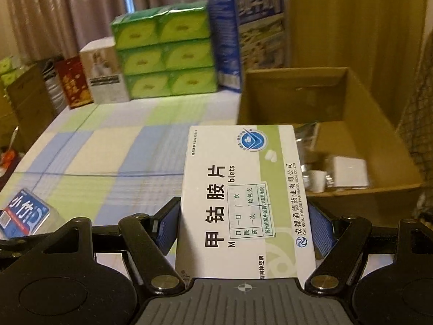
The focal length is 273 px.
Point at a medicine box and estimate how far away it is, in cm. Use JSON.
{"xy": [245, 200], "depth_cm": 12.2}
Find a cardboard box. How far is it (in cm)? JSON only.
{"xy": [383, 123], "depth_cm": 35.2}
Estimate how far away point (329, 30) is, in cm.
76.4
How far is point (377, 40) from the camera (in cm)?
78.2
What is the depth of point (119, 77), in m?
0.697
